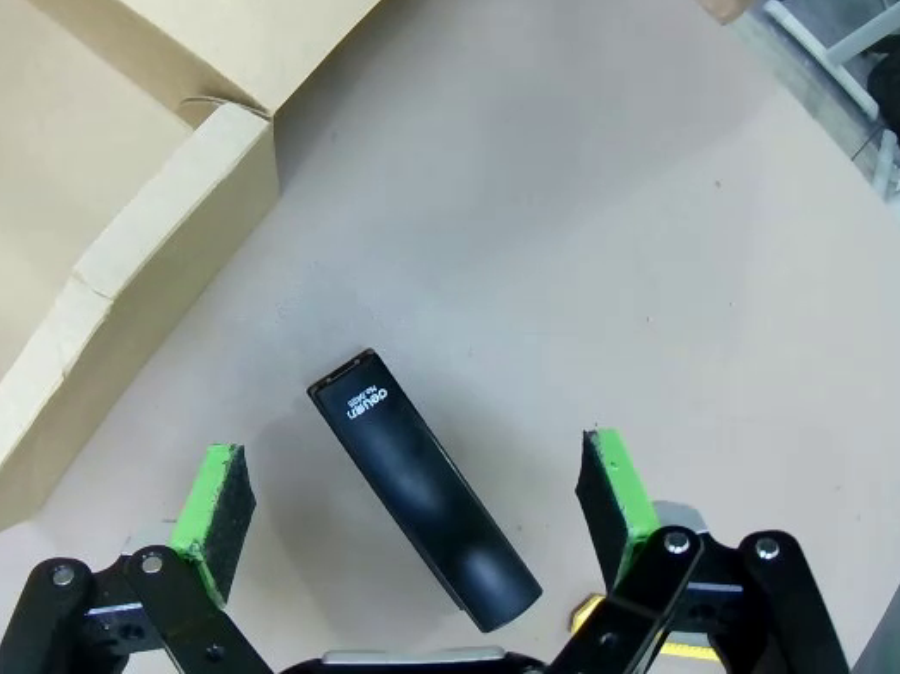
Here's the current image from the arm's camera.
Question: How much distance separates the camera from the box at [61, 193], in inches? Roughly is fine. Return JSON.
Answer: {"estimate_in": 10}

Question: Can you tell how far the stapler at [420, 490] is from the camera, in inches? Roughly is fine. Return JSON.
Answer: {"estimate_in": 8}

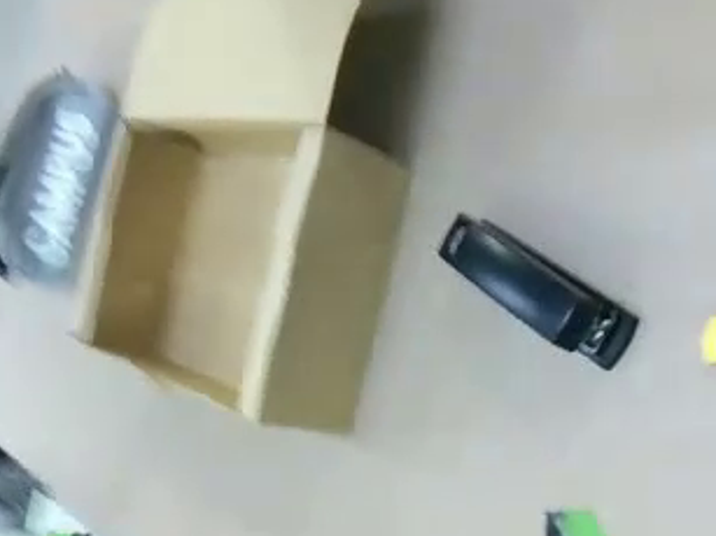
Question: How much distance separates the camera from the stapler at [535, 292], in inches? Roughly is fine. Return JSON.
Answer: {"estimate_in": 16}

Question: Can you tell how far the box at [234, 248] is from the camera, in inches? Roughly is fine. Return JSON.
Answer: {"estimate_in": 26}

